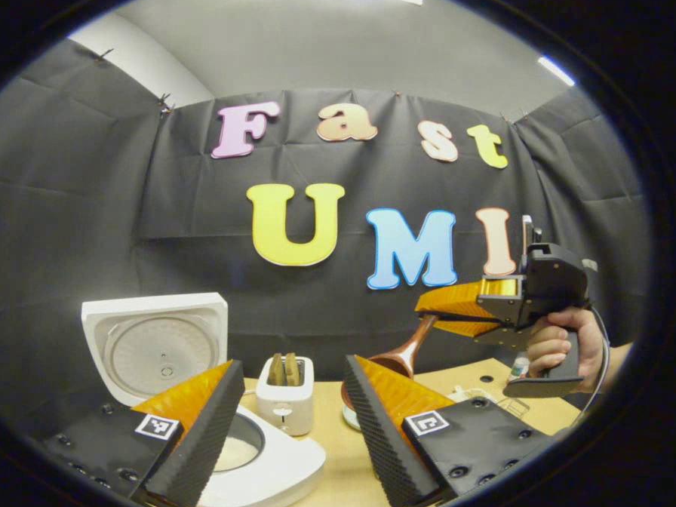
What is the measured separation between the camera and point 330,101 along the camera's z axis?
905 mm

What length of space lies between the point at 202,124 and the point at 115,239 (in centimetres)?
72.0

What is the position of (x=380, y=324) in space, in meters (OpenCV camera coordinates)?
(0.165, 0.290, 0.845)

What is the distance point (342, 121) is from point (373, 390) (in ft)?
3.492

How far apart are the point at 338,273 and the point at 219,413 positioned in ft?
2.508

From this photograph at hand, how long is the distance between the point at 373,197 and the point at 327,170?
0.207 metres

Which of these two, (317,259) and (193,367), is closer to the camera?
(193,367)

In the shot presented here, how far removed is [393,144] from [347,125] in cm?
21.1

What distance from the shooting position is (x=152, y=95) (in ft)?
2.222

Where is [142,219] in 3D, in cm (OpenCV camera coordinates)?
(-81.1, -17.5, 76.1)

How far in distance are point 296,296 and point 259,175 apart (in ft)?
1.776

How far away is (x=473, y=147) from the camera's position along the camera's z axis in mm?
879

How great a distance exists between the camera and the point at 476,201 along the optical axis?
0.867 meters

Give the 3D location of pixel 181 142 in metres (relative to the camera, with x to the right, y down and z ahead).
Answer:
(-0.687, -0.597, 0.824)

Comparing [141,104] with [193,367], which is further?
[141,104]

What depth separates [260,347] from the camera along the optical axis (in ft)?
2.622

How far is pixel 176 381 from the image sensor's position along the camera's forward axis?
0.317m

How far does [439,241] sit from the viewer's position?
859 mm

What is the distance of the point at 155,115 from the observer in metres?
0.750

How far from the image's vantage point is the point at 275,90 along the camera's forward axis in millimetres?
904

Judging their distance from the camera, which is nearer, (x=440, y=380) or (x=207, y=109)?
(x=440, y=380)
